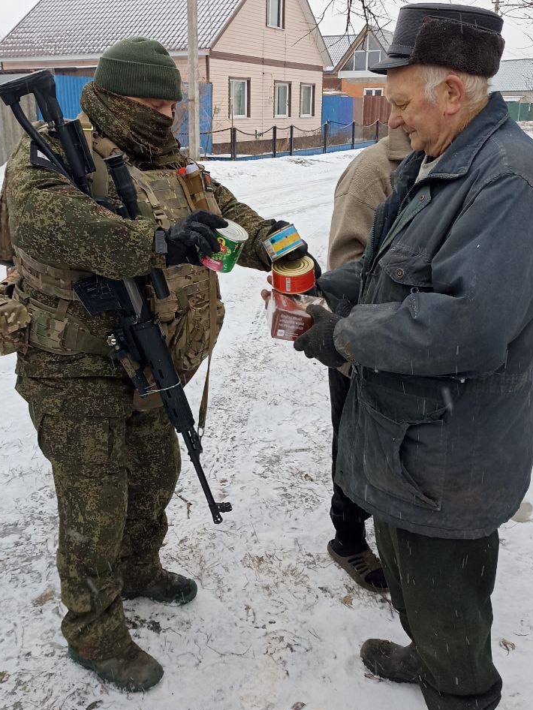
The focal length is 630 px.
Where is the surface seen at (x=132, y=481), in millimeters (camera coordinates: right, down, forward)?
(-546, 512, 2574)

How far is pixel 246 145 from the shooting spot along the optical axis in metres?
20.6

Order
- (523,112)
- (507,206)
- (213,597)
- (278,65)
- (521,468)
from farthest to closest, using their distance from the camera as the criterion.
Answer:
1. (523,112)
2. (278,65)
3. (213,597)
4. (521,468)
5. (507,206)

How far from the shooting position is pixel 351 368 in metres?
2.25

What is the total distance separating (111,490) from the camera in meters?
2.26

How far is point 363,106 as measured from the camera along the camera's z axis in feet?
99.9

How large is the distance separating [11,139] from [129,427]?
44.3 feet

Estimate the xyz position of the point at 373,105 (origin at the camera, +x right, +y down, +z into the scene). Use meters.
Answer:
(5.19, -12.14, 30.46)

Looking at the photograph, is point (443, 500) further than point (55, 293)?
No

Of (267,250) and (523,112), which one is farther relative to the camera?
(523,112)

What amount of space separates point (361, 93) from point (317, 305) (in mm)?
36964

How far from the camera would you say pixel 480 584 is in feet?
6.14

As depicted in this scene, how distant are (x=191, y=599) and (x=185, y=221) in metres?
1.65

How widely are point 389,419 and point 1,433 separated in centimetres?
282

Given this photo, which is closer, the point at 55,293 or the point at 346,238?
the point at 55,293

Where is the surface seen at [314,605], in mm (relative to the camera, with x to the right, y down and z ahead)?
(199, 1060, 2758)

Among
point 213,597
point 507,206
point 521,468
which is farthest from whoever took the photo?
point 213,597

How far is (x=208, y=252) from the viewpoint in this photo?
1.98 metres

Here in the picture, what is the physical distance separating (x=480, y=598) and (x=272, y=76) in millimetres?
23515

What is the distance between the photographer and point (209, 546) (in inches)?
120

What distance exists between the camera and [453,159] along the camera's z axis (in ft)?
5.34

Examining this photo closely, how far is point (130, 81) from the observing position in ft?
7.04

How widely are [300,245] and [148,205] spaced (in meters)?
0.56
